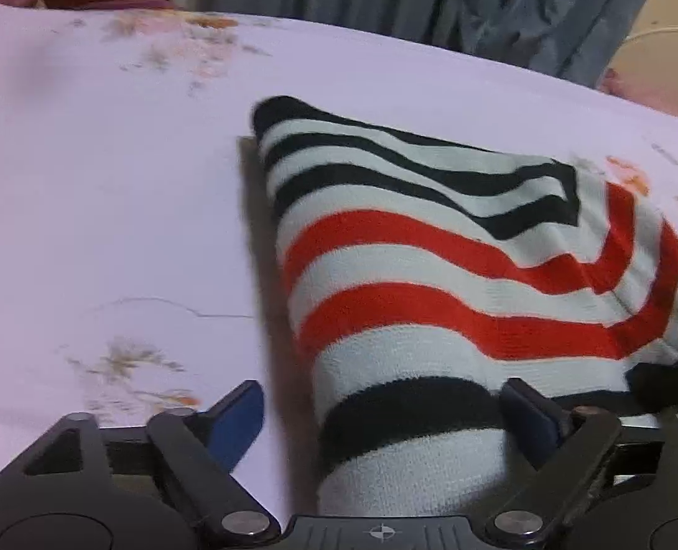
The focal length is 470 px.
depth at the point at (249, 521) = 6.3 centimetres
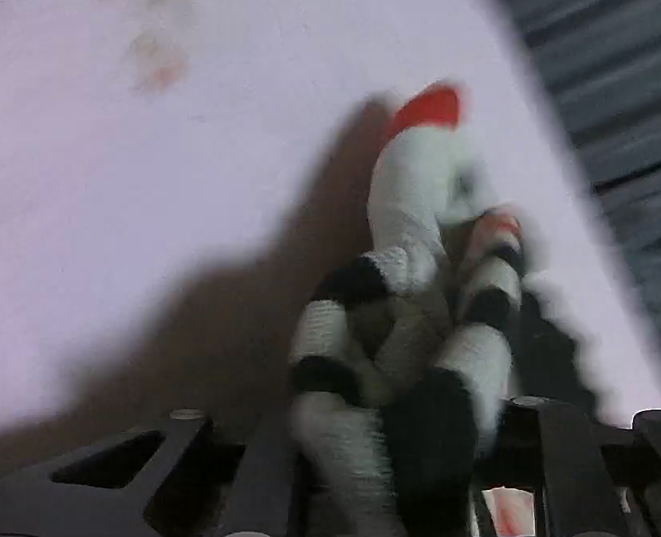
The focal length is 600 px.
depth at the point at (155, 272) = 13.2 centimetres
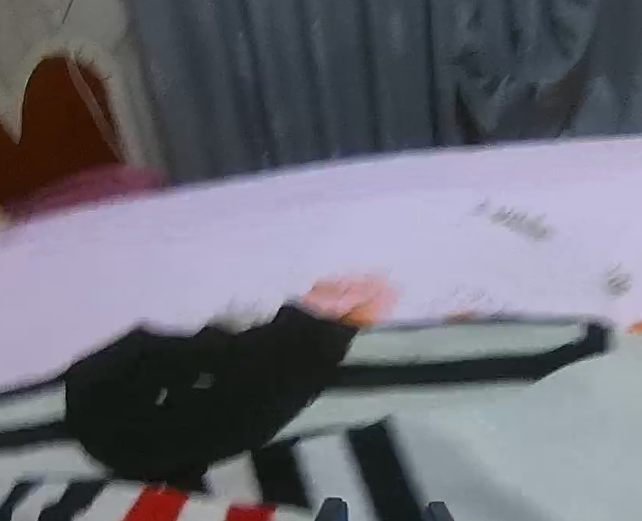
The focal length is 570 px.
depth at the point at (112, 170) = 163.1 centimetres
